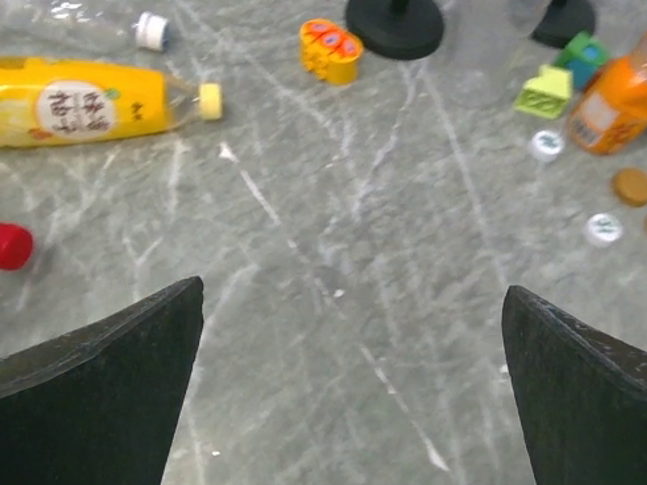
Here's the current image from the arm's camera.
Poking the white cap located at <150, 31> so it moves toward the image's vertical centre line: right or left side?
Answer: left
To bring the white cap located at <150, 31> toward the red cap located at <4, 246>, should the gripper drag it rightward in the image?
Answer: no
